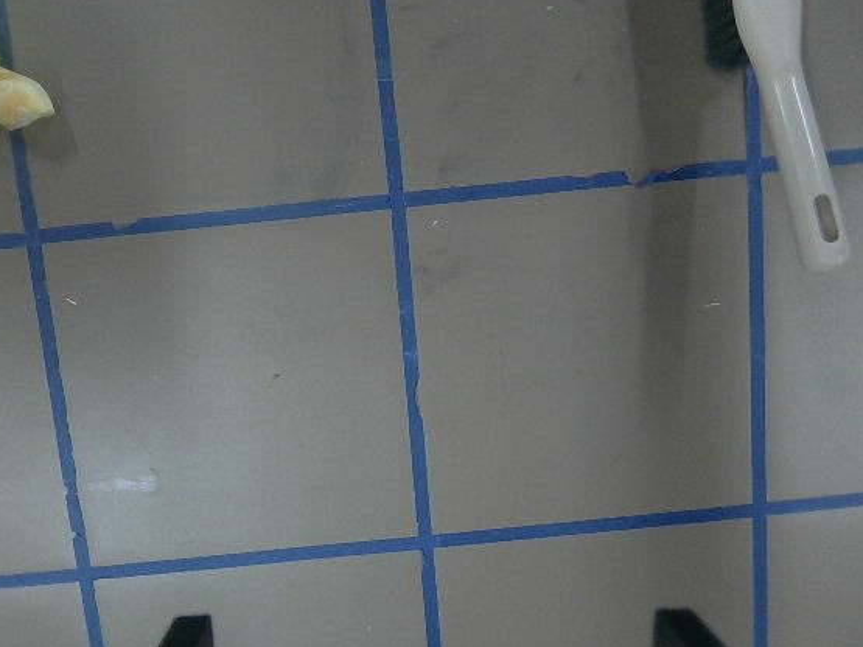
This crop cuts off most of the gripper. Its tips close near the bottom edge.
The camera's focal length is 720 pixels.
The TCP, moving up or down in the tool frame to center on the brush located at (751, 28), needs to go 23.0 cm up.
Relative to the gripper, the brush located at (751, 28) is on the right.
